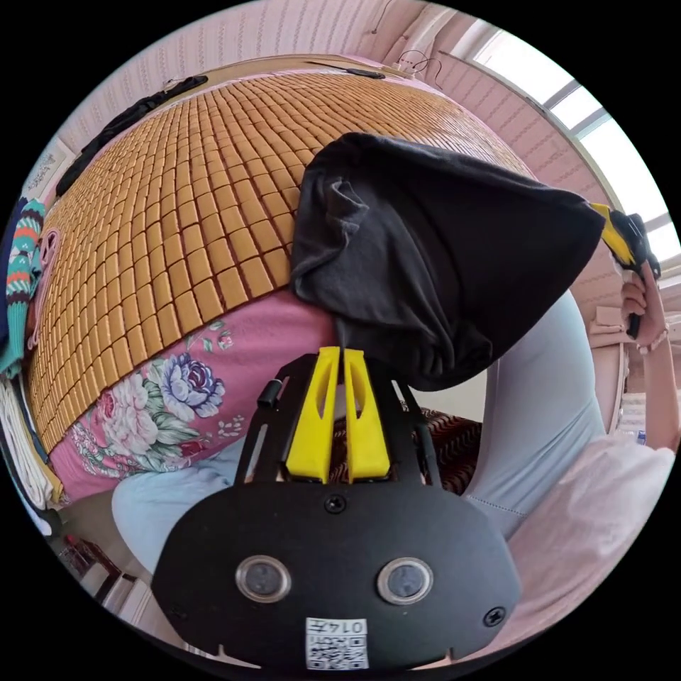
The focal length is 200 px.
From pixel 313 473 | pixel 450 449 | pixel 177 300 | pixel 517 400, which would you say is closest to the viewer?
pixel 313 473

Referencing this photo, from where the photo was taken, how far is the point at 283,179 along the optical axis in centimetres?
20.7

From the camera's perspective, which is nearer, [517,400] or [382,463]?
[382,463]

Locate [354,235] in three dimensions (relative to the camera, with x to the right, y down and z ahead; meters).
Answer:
(0.012, -0.116, 0.185)

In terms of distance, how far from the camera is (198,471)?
8.24 inches

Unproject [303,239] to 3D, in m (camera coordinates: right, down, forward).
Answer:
(-0.043, -0.119, 0.196)

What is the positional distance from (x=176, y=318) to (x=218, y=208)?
14.9 cm

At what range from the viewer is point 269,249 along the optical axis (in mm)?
196

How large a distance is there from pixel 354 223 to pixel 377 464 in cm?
20.1

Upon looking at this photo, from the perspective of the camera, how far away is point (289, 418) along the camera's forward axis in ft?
0.251

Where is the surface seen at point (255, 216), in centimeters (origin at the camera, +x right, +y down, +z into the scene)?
(-10.4, -16.0, 19.6)

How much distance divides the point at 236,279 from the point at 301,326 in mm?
87

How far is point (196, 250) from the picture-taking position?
179 millimetres

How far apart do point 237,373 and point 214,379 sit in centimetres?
2.7

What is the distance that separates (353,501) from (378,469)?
1.7 cm

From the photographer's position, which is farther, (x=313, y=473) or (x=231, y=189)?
(x=231, y=189)

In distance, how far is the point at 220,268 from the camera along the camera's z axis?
0.602 ft

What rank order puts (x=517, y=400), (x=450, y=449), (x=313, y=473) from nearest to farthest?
(x=313, y=473), (x=517, y=400), (x=450, y=449)

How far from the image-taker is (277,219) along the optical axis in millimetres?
201

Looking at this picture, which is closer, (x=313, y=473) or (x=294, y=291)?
(x=313, y=473)

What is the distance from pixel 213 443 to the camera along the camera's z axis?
0.199 meters

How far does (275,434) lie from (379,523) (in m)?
0.048

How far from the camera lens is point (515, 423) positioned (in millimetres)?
215
